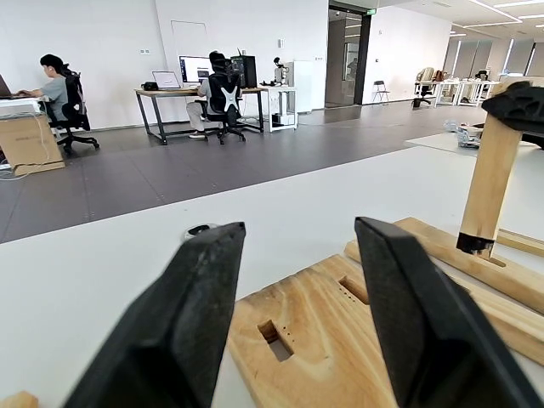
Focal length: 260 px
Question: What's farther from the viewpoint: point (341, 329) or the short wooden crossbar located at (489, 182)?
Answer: The short wooden crossbar located at (489, 182).

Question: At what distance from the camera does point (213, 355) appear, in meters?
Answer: 0.070 meters.

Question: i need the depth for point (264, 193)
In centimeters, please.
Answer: 49.7 centimeters.

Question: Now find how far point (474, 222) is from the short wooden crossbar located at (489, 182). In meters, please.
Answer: 0.045 meters.

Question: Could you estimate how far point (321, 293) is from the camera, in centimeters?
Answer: 22.4 centimeters.

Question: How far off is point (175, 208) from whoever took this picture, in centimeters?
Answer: 43.7 centimeters.

